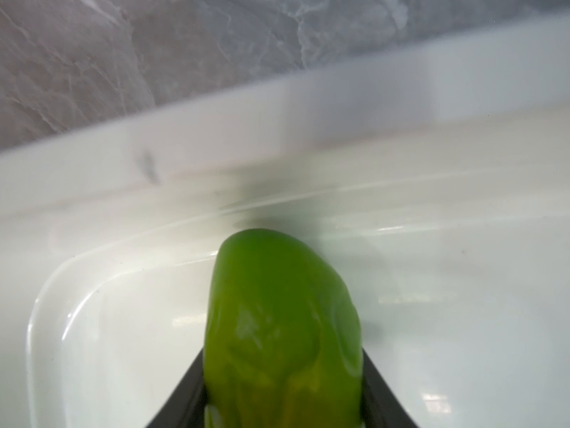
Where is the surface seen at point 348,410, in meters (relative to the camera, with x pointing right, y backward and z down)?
(0.017, -0.063, 0.047)

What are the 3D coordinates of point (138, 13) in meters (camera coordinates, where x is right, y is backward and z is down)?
(-0.071, -0.114, -0.091)

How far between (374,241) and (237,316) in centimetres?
6.2

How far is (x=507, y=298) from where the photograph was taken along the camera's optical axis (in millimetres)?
94

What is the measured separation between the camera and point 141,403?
0.389 feet

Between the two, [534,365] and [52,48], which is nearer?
[534,365]

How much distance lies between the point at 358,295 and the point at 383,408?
0.045 metres

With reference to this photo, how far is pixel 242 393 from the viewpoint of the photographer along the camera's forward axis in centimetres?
6.1

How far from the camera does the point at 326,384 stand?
6.1 centimetres

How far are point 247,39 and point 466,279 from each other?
13.1 centimetres

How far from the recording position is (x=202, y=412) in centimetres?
6.1

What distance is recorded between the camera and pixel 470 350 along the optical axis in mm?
99

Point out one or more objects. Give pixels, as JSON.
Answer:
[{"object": "smooth green-yellow mango", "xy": [281, 314]}]

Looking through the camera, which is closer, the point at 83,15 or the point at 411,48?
the point at 411,48

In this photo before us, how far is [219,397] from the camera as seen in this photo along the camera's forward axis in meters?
0.064

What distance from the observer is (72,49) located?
12.0 centimetres

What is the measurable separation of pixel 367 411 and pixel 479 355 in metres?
0.069
